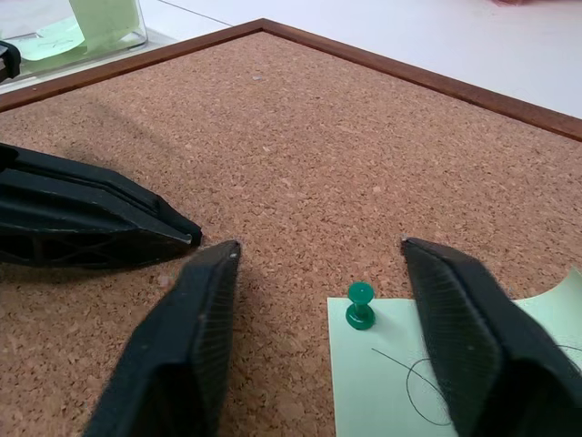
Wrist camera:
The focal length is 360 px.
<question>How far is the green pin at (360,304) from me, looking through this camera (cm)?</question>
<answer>Roughly 9.2 cm from the viewpoint.</answer>
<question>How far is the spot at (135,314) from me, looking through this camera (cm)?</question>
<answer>Roughly 10.3 cm from the viewpoint.</answer>
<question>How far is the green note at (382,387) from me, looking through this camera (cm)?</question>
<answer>Roughly 8.7 cm from the viewpoint.</answer>
